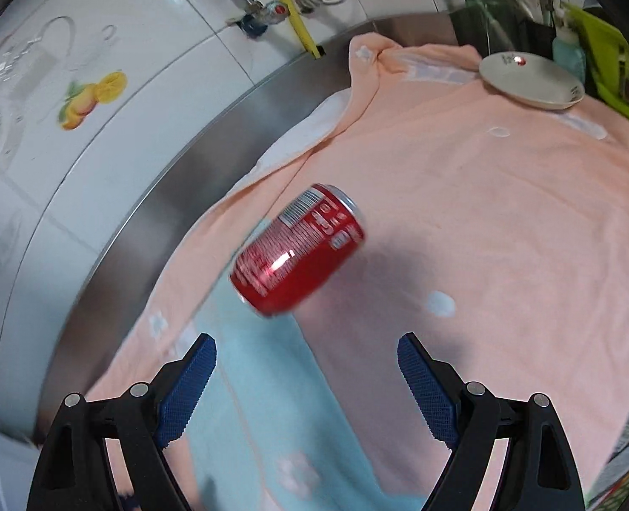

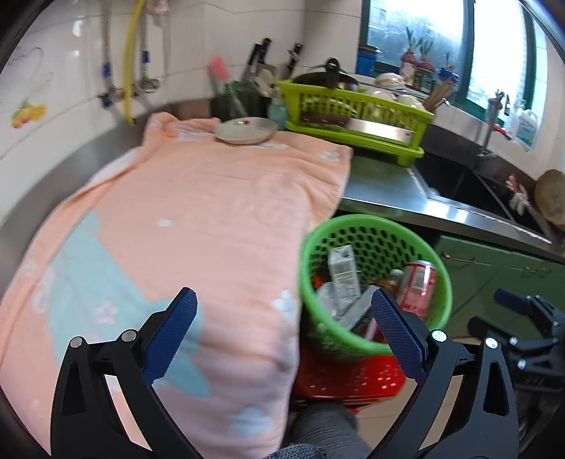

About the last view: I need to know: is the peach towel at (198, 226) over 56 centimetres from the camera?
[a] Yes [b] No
[b] No
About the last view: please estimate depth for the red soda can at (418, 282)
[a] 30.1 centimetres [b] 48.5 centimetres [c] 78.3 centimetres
[a] 30.1 centimetres
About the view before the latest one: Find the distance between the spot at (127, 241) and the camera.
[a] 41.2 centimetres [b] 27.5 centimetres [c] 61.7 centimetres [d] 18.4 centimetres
[b] 27.5 centimetres
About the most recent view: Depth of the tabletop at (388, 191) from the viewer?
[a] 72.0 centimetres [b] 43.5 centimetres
[b] 43.5 centimetres
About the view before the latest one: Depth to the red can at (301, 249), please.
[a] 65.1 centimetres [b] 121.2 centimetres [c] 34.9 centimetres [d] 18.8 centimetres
[d] 18.8 centimetres
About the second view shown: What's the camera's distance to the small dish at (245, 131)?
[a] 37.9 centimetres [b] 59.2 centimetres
[b] 59.2 centimetres
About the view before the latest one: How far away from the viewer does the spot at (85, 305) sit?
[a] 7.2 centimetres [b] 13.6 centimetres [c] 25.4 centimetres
[c] 25.4 centimetres
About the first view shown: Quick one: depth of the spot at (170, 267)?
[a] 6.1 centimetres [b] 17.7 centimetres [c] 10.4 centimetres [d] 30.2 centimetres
[d] 30.2 centimetres
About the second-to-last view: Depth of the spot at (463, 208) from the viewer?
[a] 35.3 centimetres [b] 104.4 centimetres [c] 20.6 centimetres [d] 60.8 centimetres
[c] 20.6 centimetres
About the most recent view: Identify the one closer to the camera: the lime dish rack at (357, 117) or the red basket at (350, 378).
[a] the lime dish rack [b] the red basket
[b] the red basket
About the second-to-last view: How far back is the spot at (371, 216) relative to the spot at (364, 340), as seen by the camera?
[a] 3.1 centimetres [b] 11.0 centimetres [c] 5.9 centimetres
[c] 5.9 centimetres
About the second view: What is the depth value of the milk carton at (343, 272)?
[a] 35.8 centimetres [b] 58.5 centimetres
[a] 35.8 centimetres
